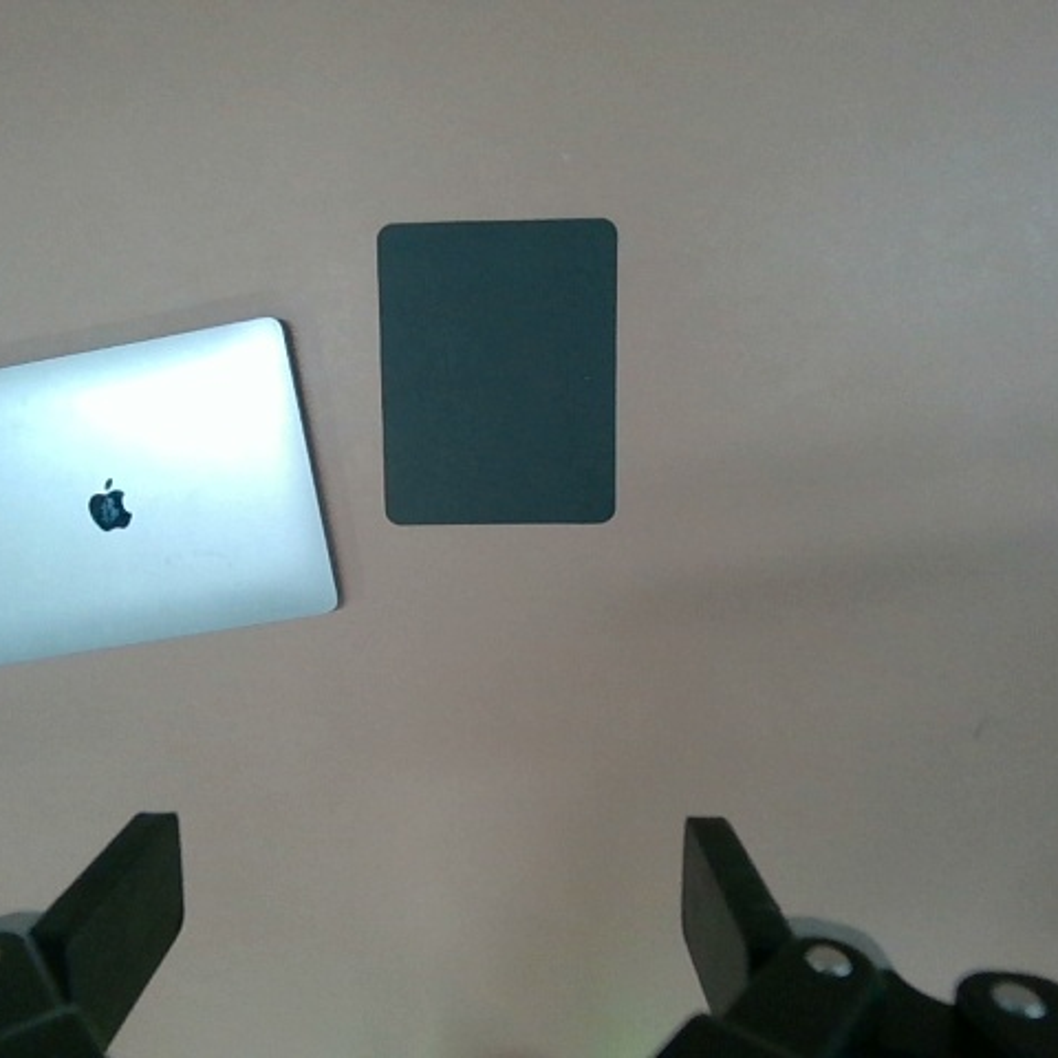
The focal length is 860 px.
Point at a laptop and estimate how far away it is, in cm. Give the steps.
Location: (109, 497)
Edge pixels: (79, 352), (134, 643)
Size in pixels = sqrt((134 - 79)^2 + (643 - 352)^2) = 296 px
Actual size: about 21.3 cm
Distance from the camera = focal length * actual size / size in pixels = 860 * 21.3 / 296 = 61.9 cm
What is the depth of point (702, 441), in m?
0.601
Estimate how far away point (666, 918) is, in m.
0.660
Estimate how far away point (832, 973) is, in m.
0.102
